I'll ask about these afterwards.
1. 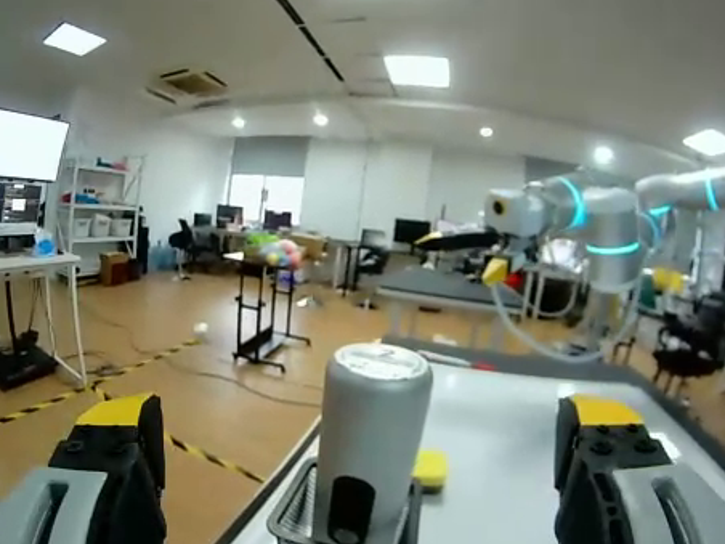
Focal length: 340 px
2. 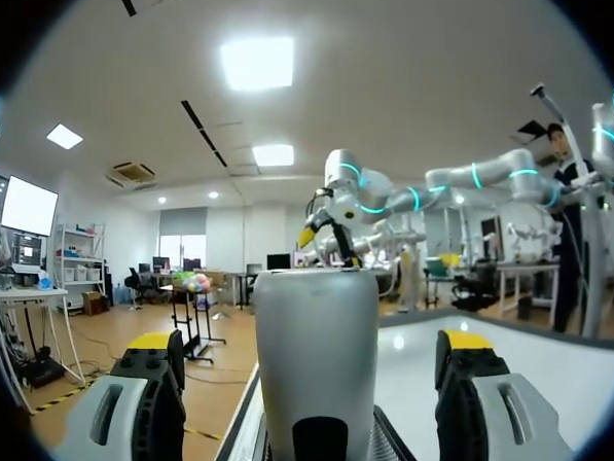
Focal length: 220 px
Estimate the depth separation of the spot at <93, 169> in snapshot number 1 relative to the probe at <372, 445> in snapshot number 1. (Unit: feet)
around 9.8ft
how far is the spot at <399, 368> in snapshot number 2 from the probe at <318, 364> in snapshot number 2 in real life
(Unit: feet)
around 1.2ft
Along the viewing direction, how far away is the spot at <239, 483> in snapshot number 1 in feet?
around 3.6ft
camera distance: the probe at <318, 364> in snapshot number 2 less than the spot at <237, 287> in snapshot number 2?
yes
